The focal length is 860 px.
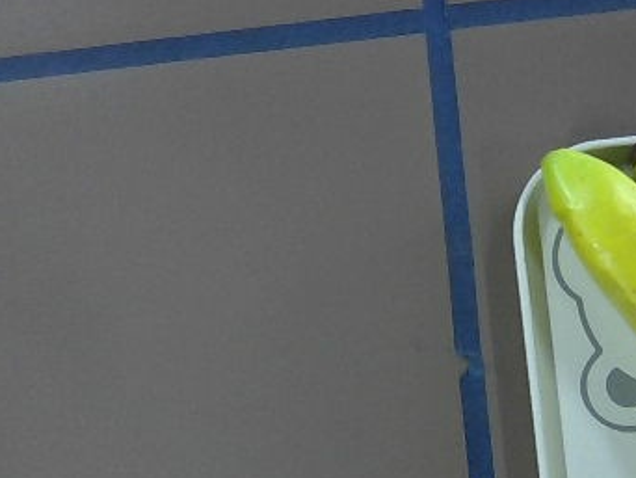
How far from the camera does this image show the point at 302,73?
0.352 m

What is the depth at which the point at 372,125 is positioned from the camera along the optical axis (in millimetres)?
346

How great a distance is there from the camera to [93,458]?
0.350 m

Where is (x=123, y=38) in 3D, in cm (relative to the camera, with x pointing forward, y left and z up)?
(36.4, 7.8, 8.0)

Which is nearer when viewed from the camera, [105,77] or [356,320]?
[356,320]

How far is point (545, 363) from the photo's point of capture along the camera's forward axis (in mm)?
322

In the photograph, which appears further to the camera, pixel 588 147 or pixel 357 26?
pixel 357 26

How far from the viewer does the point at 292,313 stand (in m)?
0.343

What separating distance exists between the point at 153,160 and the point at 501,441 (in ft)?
0.584

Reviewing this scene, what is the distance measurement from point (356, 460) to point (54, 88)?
19.4 centimetres

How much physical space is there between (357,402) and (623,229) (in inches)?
4.74

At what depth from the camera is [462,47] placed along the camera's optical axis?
0.344 meters

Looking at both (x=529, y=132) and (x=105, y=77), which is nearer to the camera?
(x=529, y=132)

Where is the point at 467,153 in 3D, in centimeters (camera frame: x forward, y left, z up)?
(34.0, -5.9, 3.3)

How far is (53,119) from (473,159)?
0.560 feet

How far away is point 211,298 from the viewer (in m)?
0.349

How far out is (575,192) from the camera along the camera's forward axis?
301mm

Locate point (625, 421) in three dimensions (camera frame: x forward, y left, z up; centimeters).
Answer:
(32.0, -11.8, -7.0)

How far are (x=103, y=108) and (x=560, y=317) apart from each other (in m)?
0.201

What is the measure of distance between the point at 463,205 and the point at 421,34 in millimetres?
70

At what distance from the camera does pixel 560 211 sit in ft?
1.003
